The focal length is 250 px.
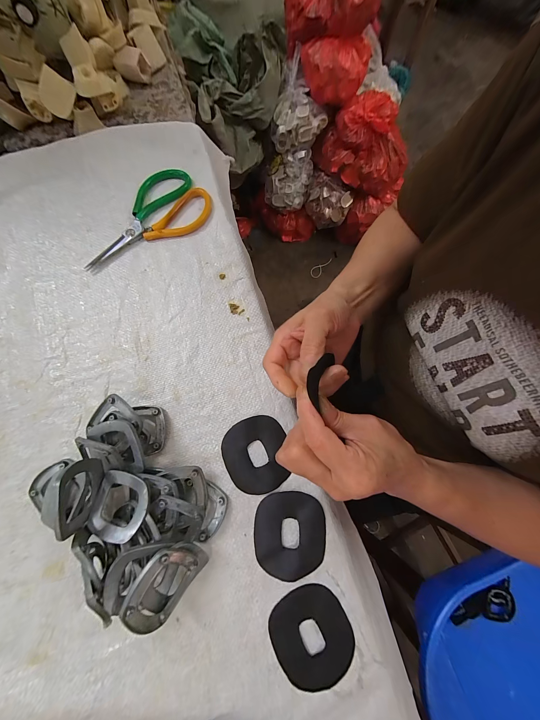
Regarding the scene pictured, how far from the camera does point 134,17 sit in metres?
0.386

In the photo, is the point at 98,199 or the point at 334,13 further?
the point at 334,13

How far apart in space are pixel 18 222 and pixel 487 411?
23.86 inches

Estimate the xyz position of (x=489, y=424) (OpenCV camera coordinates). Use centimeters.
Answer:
(18.1, 5.3, 20.3)

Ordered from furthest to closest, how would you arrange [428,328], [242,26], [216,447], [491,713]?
1. [242,26]
2. [491,713]
3. [216,447]
4. [428,328]

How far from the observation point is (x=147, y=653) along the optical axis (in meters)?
0.242

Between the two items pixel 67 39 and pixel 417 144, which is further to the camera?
pixel 417 144

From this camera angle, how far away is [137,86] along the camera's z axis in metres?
0.411

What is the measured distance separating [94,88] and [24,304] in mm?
330

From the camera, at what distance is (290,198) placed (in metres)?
1.024

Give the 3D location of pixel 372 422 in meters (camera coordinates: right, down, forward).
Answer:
(0.081, 0.050, 0.194)

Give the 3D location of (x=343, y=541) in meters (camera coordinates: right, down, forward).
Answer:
(0.080, 0.198, 0.267)

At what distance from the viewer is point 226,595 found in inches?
10.10

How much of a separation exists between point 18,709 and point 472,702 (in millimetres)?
686

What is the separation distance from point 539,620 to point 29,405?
1.004 m

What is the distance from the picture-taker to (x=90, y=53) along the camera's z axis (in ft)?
1.158

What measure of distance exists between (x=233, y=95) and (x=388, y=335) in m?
0.980

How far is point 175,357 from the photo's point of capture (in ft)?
1.025

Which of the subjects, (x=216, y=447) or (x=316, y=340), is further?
(x=216, y=447)

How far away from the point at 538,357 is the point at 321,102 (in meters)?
1.118

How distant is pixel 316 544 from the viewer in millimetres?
261

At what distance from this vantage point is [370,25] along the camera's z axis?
0.765m

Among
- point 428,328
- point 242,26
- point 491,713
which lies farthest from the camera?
point 242,26
